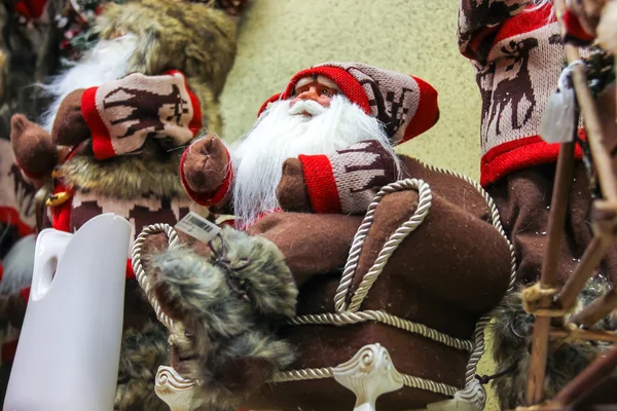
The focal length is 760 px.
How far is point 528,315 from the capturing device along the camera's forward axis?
806mm

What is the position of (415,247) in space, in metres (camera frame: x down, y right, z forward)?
(0.04, 0.11, 0.74)

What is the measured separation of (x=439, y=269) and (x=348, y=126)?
0.26 metres

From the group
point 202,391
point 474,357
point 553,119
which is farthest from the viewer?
point 474,357

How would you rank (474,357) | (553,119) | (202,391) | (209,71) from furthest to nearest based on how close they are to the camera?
(209,71) → (474,357) → (202,391) → (553,119)

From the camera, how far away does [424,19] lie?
1349 mm

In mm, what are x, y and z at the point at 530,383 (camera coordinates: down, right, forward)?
(144, 178, 612)

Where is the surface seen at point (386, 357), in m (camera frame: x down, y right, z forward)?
(0.14, 0.07, 0.72)

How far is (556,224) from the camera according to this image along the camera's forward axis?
572 millimetres

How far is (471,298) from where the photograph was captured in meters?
0.80

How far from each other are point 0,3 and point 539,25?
1.07 m

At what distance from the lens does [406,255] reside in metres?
0.74

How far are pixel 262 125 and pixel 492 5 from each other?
33 cm

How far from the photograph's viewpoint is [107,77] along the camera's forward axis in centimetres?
129

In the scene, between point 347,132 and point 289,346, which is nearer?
point 289,346

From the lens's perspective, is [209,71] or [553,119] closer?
[553,119]

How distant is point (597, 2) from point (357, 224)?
0.36 metres

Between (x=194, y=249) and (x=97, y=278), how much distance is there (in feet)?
0.69

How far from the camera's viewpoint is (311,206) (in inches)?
32.5

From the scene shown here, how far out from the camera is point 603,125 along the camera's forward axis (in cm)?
56

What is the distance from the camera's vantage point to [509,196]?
0.93 m

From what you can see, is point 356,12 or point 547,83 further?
point 356,12

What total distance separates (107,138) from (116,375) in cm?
39
